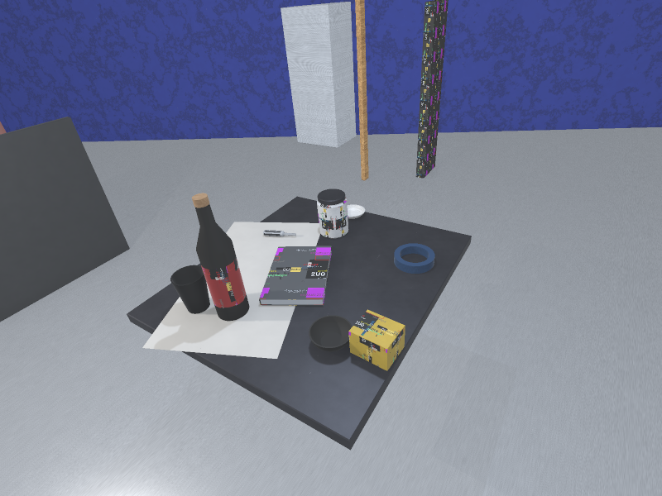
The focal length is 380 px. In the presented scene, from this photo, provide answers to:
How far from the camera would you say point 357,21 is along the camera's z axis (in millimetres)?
2455

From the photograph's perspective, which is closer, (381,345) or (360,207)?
(381,345)

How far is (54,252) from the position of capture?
6.851ft

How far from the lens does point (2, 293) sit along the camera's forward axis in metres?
1.932

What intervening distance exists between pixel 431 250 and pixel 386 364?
1.300ft

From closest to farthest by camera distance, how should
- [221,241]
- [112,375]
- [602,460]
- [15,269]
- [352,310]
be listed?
[221,241] < [352,310] < [602,460] < [112,375] < [15,269]

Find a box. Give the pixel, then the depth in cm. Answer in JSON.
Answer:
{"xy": [376, 339], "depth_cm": 71.4}

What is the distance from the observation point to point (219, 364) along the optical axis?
0.772 metres

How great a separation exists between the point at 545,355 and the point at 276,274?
120.4 centimetres

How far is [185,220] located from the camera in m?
2.736

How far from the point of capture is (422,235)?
1115 mm

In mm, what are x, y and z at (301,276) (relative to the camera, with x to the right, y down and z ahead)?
(-75, 73, 963)

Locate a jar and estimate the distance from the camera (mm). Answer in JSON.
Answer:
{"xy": [333, 213], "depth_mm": 1083}

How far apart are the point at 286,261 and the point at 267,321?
206 millimetres

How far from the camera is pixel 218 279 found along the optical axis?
0.808 m

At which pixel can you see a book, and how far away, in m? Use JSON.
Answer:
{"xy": [297, 276], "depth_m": 0.965}

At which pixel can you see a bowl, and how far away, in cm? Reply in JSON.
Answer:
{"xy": [355, 211], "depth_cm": 125.9}

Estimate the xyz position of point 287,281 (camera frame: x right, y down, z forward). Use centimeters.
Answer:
(-10.9, 8.4, 95.1)

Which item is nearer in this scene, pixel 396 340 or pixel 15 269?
pixel 396 340

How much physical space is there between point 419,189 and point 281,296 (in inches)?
85.53

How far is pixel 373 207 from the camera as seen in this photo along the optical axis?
8.797 feet
